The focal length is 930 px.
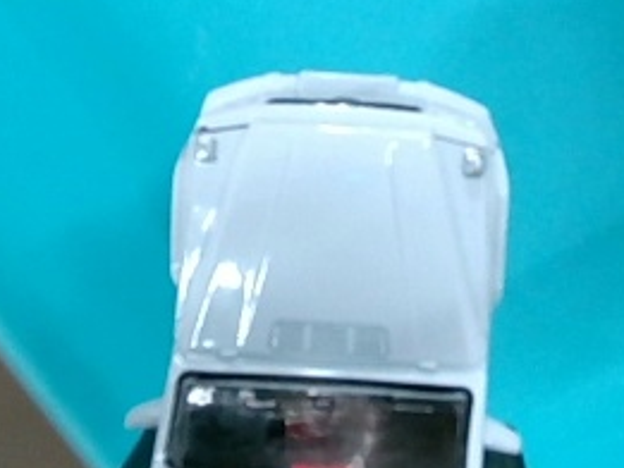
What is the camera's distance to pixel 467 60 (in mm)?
287

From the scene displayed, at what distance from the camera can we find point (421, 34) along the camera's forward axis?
0.285m

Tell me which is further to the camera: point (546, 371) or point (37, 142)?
point (546, 371)

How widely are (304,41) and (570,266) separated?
0.117 m

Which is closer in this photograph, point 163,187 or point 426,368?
point 426,368

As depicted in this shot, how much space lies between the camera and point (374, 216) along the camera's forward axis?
130 millimetres

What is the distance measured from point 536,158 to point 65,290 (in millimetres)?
150

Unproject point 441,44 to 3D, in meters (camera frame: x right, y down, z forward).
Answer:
(0.041, -0.060, 0.285)

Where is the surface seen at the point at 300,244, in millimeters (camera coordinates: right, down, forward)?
(-1, 1, 130)

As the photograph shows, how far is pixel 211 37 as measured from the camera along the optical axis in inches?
11.23

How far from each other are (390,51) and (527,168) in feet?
0.196

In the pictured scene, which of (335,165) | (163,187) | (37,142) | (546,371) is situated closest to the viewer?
(335,165)

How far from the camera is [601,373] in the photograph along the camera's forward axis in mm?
326

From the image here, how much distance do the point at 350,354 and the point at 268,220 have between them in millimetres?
22

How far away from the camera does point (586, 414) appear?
1.088 feet

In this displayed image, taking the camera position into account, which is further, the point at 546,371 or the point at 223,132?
the point at 546,371

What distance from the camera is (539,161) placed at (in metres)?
0.298

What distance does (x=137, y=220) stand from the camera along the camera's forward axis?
303mm

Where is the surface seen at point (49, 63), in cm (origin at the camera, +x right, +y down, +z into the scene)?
(-8.0, -5.3, 28.8)

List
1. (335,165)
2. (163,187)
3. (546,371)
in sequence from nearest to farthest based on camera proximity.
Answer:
(335,165)
(163,187)
(546,371)

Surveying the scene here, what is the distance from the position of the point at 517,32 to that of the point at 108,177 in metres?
0.137

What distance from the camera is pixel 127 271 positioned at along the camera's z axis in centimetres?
29.4
